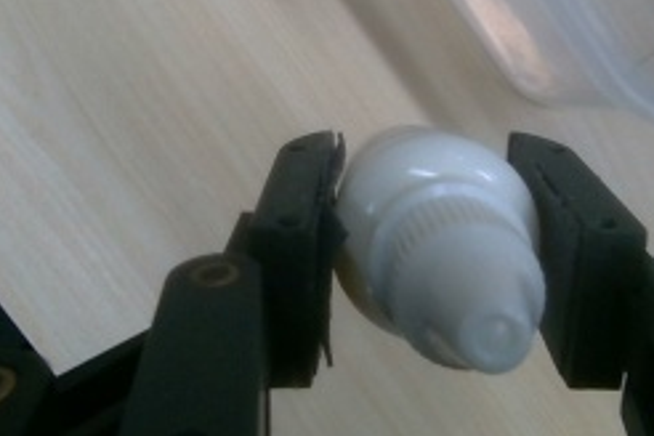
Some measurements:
Q1. depth of the ribbed cap
(Unit: centimeters) Format: JSON
A1. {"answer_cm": 7}

Q2. How wide does the ribbed cap measure (centimeters)? Format: JSON
A2. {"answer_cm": 2}

